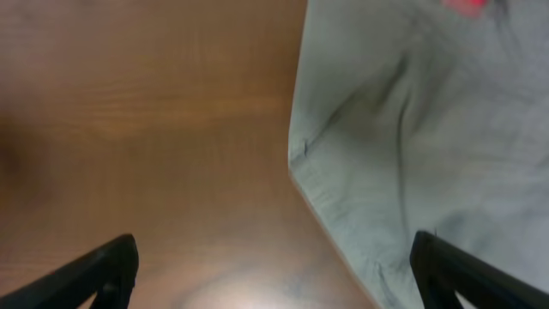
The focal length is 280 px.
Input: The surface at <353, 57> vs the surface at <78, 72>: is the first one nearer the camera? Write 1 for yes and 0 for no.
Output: 1
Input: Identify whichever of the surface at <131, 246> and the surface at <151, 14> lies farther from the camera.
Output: The surface at <151, 14>.
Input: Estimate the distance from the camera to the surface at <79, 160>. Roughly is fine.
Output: 388 mm.
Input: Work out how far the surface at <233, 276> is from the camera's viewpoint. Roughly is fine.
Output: 317 mm.
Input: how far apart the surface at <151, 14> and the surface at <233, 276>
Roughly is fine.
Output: 397 mm.
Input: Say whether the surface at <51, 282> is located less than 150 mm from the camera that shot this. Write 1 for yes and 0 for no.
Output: 1
